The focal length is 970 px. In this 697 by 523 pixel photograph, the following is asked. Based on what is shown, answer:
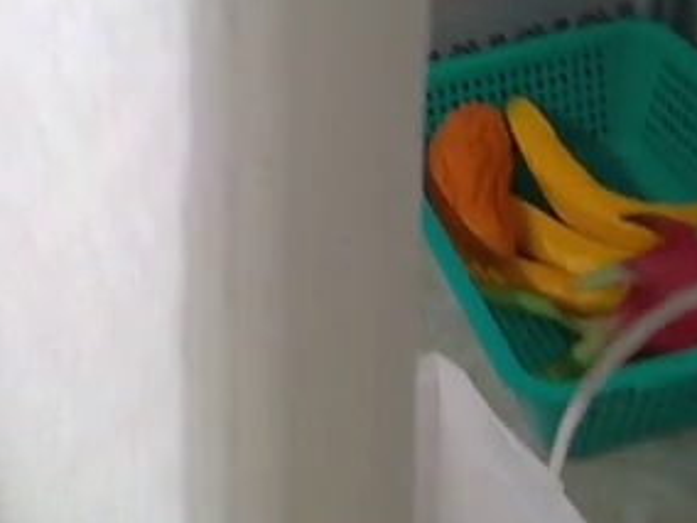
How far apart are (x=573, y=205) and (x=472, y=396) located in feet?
1.31

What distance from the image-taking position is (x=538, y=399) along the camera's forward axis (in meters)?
0.53

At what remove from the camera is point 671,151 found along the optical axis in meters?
0.80

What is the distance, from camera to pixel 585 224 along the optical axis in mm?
695

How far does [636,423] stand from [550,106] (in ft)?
1.03

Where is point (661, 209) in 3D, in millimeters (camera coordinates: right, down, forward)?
(213, -37, 678)

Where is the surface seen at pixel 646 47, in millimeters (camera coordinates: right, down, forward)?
(243, -175, 794)

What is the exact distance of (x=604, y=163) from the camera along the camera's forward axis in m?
0.83

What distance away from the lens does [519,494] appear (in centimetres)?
32.3

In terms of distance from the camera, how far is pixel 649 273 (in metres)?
0.60

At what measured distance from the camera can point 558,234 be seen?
70.5cm

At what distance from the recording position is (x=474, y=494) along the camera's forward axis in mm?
360

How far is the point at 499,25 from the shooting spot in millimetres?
815

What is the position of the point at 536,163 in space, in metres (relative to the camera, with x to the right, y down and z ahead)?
(0.140, -0.075, 0.735)

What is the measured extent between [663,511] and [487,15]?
1.369ft
